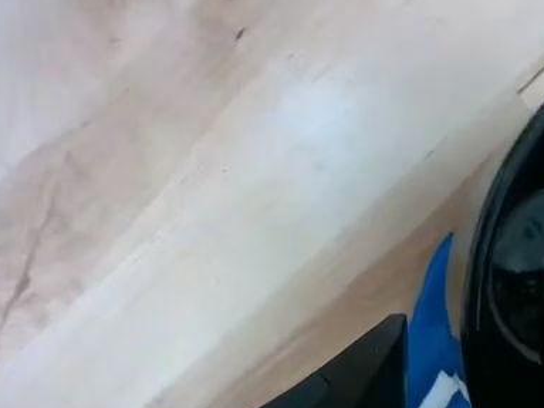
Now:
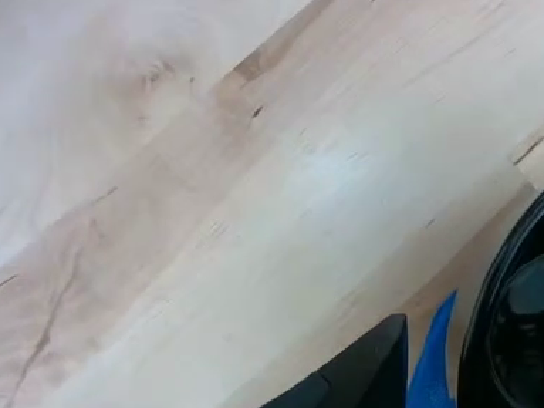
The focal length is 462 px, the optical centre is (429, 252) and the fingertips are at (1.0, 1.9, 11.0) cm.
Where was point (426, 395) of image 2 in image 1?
[427, 334]
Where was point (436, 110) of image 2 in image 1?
[435, 32]
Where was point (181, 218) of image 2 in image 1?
[164, 151]
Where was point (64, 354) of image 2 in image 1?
[47, 295]
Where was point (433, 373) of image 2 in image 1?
[434, 311]
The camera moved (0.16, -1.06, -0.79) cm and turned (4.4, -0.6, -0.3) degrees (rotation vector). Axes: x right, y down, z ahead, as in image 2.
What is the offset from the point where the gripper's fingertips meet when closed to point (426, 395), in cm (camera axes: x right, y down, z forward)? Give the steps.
Match in image 1: (427, 334)
Lens distortion: small
With the camera's turn undone = (427, 334) rotated by (-4.4, 0.6, 0.3) degrees = (431, 371)
Parallax in y = 371 - 395 = -24 px
Pixels from centre = 371 - 252 = 119 px
Depth = (focal length * move down - pixels from centre * move ahead) / parallax = (462 * (-1.06) - 119 * (-0.79)) / (-24) = (-489.72 - (-94.01)) / (-24) = -395.71 / (-24) = 16.5 cm
Right of the camera = (x - centre x) * depth / focal length = (426 - 429) * 16.5 / 462 = -0.1 cm
Down from the camera = (y - centre y) * depth / focal length = (395 - 252) * 16.5 / 462 = 5.1 cm
Offset = (right, down, depth) - fingertips = (-0.1, 5.1, 16.5) - (1.0, 1.9, 11.0) = (-1.1, 3.2, 5.5) cm
Would closing now pinch that exact spot? no
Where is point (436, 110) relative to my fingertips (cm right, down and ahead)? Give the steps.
Match in image 1: (435, 32)
Lens distortion: small
With the camera's turn undone = (435, 32) rotated by (-4.4, 0.6, 0.3) degrees = (441, 74)
Parallax in y = 74 - 110 = -36 px
Pixels from centre = 74 - 252 = -178 px
Depth = (focal length * move down - pixels from centre * move ahead) / parallax = (462 * (-1.06) - (-178) * (-0.79)) / (-36) = (-489.72 - 140.62) / (-36) = -630.34 / (-36) = 17.5 cm
Right of the camera = (x - centre x) * depth / focal length = (436 - 429) * 17.5 / 462 = 0.3 cm
Down from the camera = (y - centre y) * depth / focal length = (110 - 252) * 17.5 / 462 = -5.4 cm
Offset = (right, down, depth) - fingertips = (0.3, -5.4, 17.5) - (1.0, 1.9, 11.0) = (-0.7, -7.3, 6.5) cm
Would closing now pinch that exact spot? no
